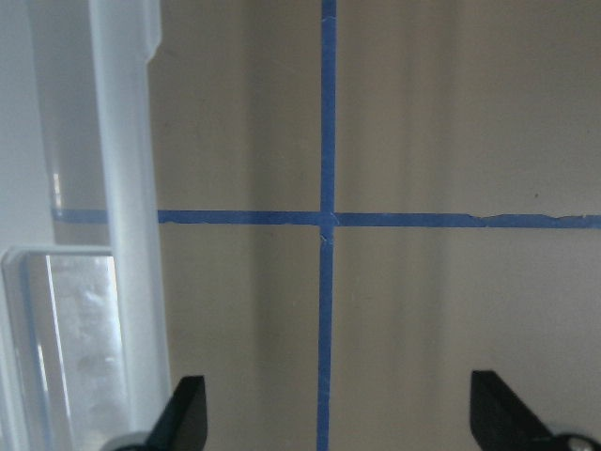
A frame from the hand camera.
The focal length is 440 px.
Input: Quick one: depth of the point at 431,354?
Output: Roughly 34 cm.
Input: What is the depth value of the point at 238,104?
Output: Roughly 30 cm.
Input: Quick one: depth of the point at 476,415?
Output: Roughly 14 cm.
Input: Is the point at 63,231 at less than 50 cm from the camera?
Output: Yes.
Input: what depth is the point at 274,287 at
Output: Roughly 33 cm.
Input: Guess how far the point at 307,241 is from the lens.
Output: Roughly 32 cm.
